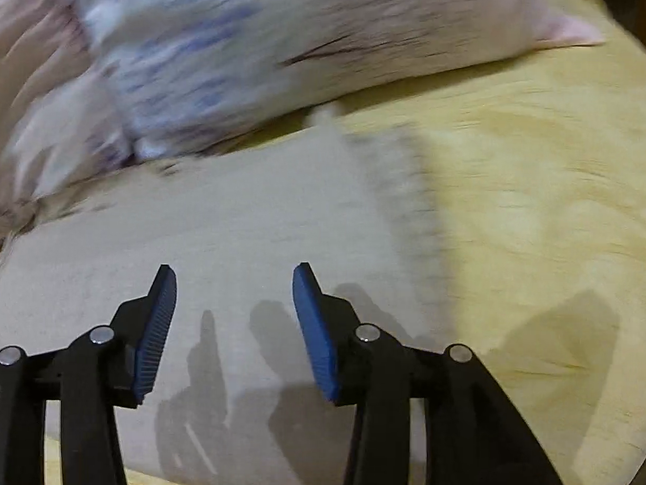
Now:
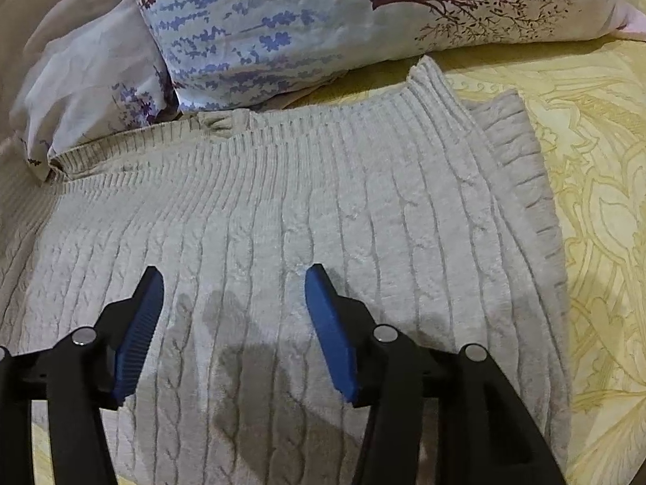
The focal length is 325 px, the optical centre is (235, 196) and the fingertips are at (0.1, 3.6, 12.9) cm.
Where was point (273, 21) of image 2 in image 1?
[208, 84]
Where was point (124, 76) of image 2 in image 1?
[95, 130]
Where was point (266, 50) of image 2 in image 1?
[205, 107]
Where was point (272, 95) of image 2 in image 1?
[212, 143]
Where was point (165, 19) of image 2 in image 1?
[125, 85]
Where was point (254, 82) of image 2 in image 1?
[197, 134]
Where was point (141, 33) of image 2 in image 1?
[106, 95]
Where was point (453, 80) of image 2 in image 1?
[360, 118]
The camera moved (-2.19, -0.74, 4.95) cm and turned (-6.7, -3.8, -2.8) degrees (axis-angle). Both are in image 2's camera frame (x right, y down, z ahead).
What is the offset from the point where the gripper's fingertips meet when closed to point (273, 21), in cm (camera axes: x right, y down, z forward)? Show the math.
Same point in image 1: (208, 84)
Lens distortion: too large to triangulate
Depth ≈ 16.1 cm
Right of the camera ≈ 2.1 cm
Down from the camera ≈ -9.7 cm
Offset = (right, down, depth) - fingertips = (2.1, -9.7, 16.1) - (0.1, 3.6, 12.9) = (2.0, -13.3, 3.2) cm
If I closed now, would that point be between the fingertips? no
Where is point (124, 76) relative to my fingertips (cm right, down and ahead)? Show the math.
Same point in image 1: (95, 130)
Lens distortion: too large to triangulate
Depth ≈ 23.3 cm
Right of the camera ≈ -8.7 cm
Down from the camera ≈ -9.4 cm
Offset = (right, down, depth) - fingertips = (-8.7, -9.4, 23.3) - (0.1, 3.6, 12.9) = (-8.8, -13.0, 10.4) cm
If I closed now, would that point be between the fingertips? no
